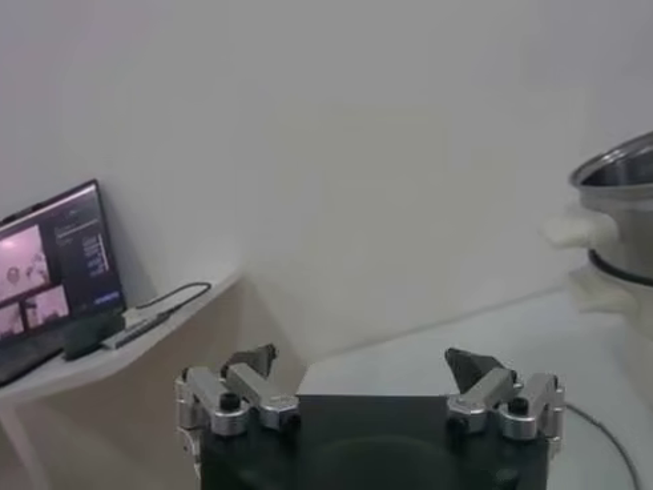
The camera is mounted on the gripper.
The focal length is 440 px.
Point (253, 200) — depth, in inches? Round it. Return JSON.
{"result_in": 30}
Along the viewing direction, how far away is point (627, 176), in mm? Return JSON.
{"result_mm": 423}
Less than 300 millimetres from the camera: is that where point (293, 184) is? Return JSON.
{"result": false}
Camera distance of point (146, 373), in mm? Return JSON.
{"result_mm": 879}
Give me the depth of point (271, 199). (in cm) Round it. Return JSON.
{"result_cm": 74}
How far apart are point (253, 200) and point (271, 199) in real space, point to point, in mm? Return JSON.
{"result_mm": 34}
